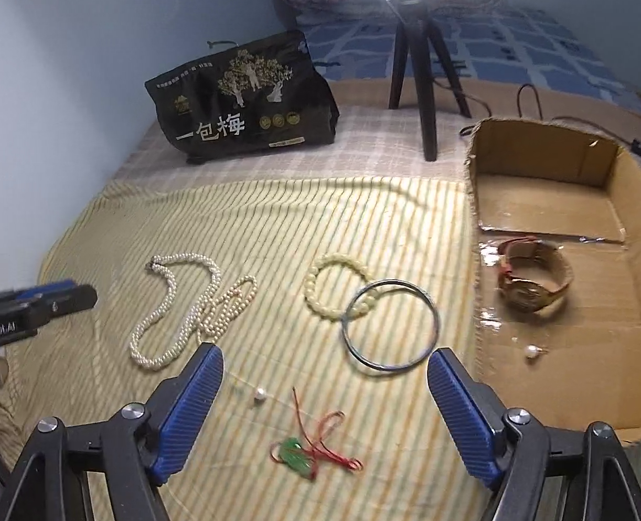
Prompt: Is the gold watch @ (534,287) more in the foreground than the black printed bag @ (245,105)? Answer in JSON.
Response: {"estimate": true}

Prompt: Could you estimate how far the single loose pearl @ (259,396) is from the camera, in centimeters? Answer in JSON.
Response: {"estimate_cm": 21.4}

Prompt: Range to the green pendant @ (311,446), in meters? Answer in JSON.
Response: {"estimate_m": 0.189}

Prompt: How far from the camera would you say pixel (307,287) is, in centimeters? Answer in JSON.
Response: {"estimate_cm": 26.0}

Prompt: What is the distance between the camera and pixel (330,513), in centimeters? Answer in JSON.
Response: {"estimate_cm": 15.8}

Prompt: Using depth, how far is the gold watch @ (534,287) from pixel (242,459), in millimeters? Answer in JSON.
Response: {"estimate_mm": 233}

